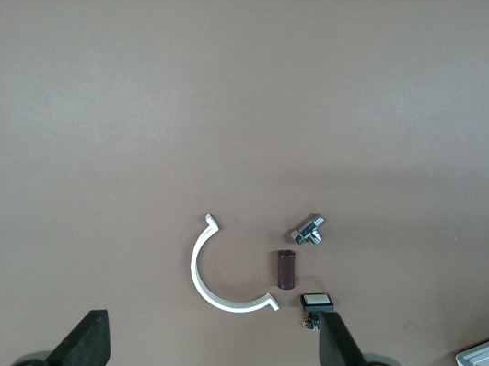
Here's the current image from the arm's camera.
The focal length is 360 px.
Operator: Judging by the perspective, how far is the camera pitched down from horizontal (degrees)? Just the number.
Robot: 82
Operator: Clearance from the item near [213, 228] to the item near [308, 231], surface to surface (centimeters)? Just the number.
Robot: 9.3
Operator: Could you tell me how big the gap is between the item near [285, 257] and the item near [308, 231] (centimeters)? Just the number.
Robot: 1.8
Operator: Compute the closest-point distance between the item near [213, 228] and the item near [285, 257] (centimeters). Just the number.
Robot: 1.8
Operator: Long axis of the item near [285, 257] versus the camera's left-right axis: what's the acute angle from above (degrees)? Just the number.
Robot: 90
